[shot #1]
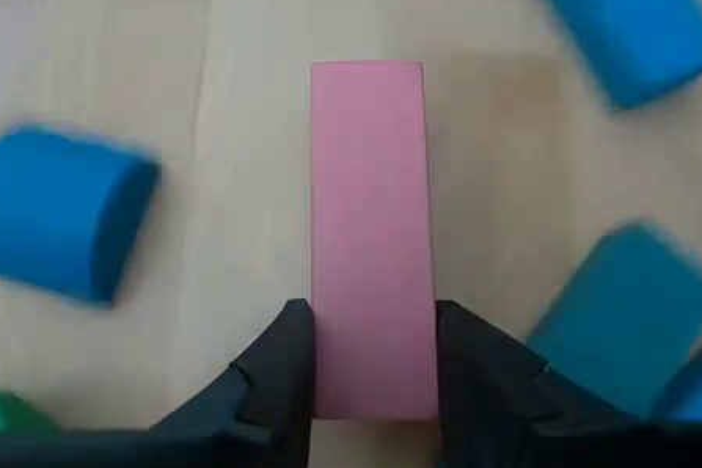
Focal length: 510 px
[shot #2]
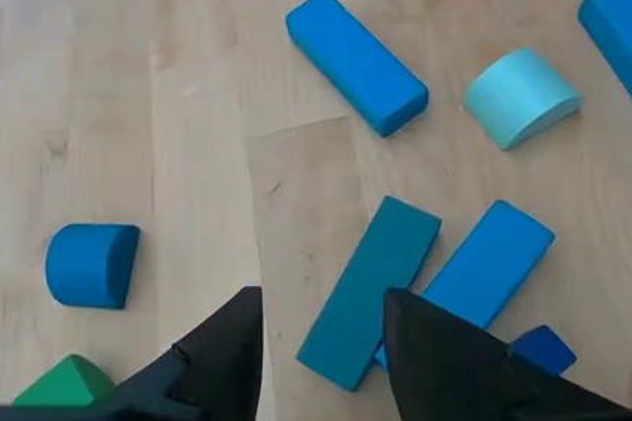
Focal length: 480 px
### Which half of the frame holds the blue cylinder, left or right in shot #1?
left

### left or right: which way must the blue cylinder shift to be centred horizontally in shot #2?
right

